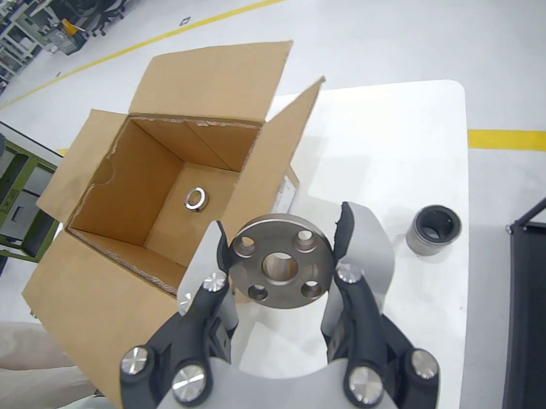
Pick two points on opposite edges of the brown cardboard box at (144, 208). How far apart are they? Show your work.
Actual size ≈ 48.7 cm
Edges: (48, 331), (277, 42)
Size in the image = √((277 - 48)² + (331 - 42)²) = 369 px
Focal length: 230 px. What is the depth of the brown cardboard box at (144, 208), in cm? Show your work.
Distance = focal length · actual size / size in the image = 230 · 48.7 / 369 = 30.4 cm
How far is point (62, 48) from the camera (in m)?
3.363
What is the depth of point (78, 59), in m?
3.234
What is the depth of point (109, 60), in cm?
272.7
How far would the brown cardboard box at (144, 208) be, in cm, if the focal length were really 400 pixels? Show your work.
Distance = focal length · actual size / size in the image = 400 · 48.7 / 369 = 52.8 cm
